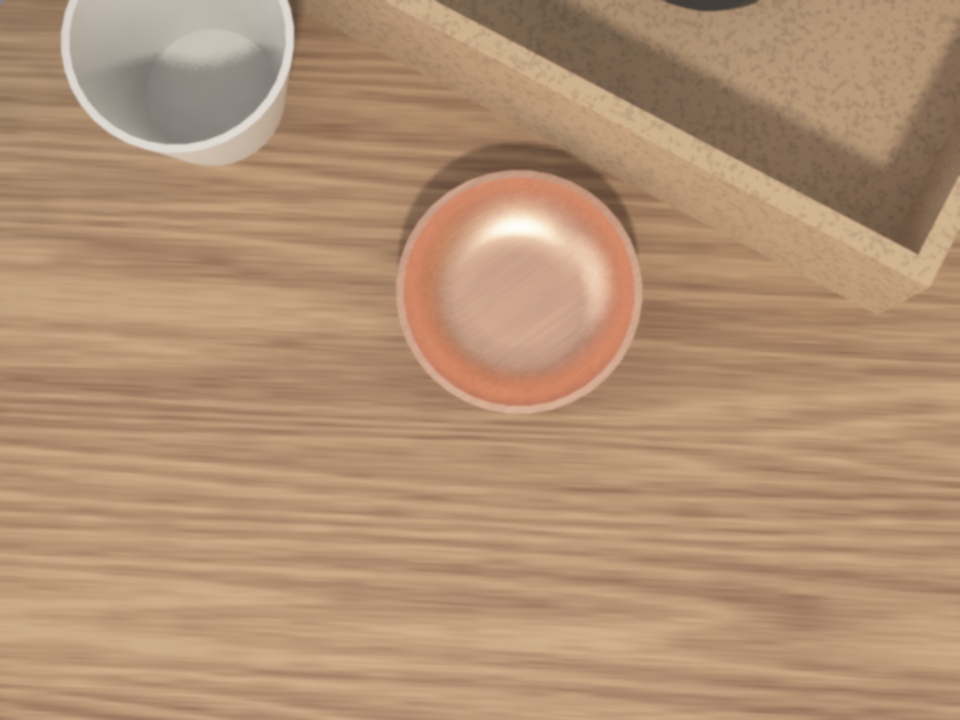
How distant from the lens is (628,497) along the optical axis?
0.632m

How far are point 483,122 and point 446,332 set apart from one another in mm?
94

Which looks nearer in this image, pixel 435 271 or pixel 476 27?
pixel 476 27

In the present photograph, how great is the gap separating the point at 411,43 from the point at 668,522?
226 millimetres

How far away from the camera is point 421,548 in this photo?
63.0cm

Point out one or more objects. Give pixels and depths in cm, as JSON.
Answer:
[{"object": "cup", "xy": [182, 72], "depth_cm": 64.8}]

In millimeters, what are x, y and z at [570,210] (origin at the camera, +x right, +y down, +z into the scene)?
(38, -63, 630)

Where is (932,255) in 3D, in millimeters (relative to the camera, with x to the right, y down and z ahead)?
(171, -40, 567)

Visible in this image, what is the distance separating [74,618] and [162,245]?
0.162m

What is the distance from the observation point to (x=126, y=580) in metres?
0.629

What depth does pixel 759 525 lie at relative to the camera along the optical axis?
63.1 centimetres

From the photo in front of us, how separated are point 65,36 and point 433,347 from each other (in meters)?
0.190

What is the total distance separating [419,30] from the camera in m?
0.591

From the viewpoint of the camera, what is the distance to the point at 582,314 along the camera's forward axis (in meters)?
0.636

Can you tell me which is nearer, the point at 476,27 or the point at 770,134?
the point at 476,27

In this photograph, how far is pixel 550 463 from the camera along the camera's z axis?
24.94 inches

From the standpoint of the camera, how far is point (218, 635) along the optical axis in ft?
2.055

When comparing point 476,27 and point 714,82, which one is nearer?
point 476,27
